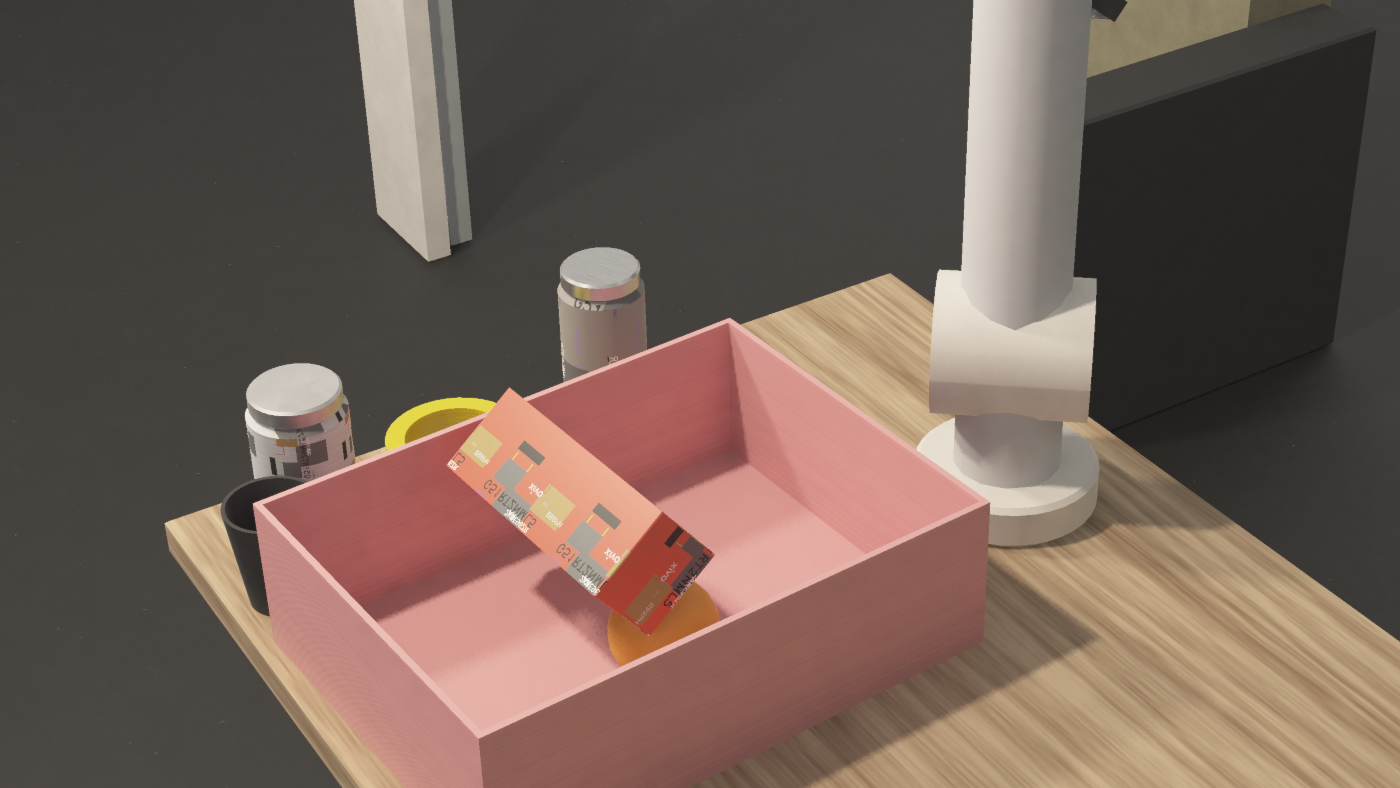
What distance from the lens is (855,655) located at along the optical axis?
1.62 meters

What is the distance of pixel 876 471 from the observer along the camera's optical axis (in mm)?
1733

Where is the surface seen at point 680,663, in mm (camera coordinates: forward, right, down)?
(1524, -12, 169)

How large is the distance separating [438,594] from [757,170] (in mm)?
2003

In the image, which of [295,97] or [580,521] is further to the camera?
[295,97]

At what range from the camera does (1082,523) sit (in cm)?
180.6

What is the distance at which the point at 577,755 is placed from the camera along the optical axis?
1505mm

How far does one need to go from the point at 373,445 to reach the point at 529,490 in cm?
147.8

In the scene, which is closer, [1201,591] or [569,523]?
[569,523]

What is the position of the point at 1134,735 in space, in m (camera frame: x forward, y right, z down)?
(1.615, 0.289, 0.227)

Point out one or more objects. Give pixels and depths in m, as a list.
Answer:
- jar (600, 310): 1.863 m

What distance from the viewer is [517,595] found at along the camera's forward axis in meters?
1.75

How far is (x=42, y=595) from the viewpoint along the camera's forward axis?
283.9 cm

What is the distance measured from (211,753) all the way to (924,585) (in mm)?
1204

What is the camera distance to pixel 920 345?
203.0 centimetres

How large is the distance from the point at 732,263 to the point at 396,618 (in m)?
1.77

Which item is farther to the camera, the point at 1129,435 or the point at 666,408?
the point at 1129,435

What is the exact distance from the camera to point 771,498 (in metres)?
1.85
